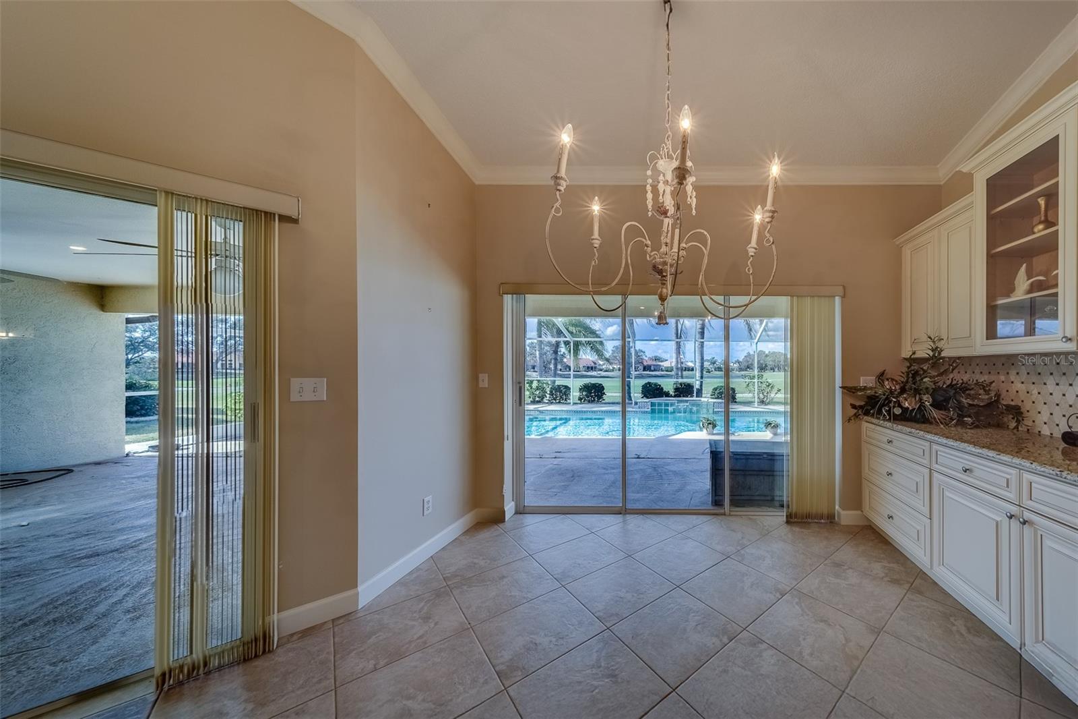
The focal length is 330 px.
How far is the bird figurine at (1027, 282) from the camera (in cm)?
181.9
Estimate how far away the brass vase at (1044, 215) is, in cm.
167.6
